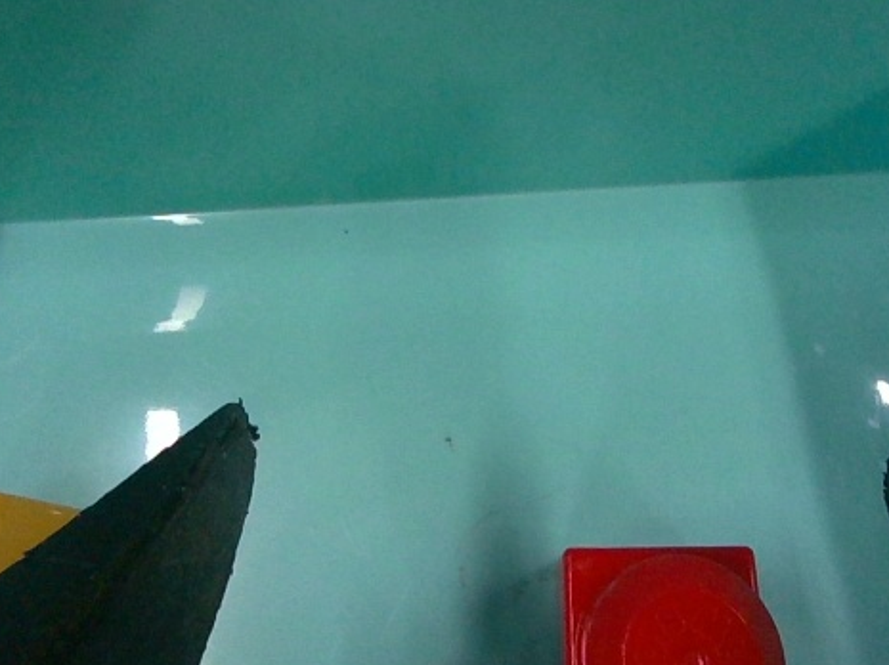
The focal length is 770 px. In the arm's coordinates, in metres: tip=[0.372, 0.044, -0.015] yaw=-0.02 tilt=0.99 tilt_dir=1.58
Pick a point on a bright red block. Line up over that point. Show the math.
Bright red block: pixel (672, 629)
Where the gripper would land: (559, 514)
Gap right in the picture ≈ 0.012 m
Gap up in the picture ≈ -0.024 m
Picture right, in the arm's axes = (cos(yaw), sin(yaw)) = (cos(-0.02), sin(-0.02)) = (1.000, -0.020)
Picture up, in the arm's axes = (-sin(yaw), cos(yaw)) = (0.020, 1.000)
Move = gap right * picture right + gap up * picture up = 0.012 * (1.000, -0.020) + (-0.024) * (0.020, 1.000) = (0.012, -0.024) m
New position = tip + move = (0.372, 0.044) + (0.012, -0.024) = (0.384, 0.020) m
Distance to move = sqrt(0.012^2 + (-0.024)^2) = 0.027 m
Lined up before moving (within 0.02 m)? 0.027 >= 0.02, so no
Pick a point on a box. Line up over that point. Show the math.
Box: pixel (454, 71)
Where the gripper would land: (559, 514)
Gap right in the picture ≈ -0.021 m
Gap up in the picture ≈ 0.076 m
Picture right, in the arm's axes = (cos(yaw), sin(yaw)) = (cos(-0.02), sin(-0.02)) = (1.000, -0.020)
Picture up, in the arm's axes = (-sin(yaw), cos(yaw)) = (0.020, 1.000)
Move = gap right * picture right + gap up * picture up = -0.021 * (1.000, -0.020) + 0.076 * (0.020, 1.000) = (-0.019, 0.076) m
New position = tip + move = (0.372, 0.044) + (-0.019, 0.076) = (0.353, 0.120) m
Distance to move = sqrt((-0.019)^2 + 0.076^2) = 0.078 m
Lined up before moving (within 0.02 m)? 0.078 >= 0.02, so no
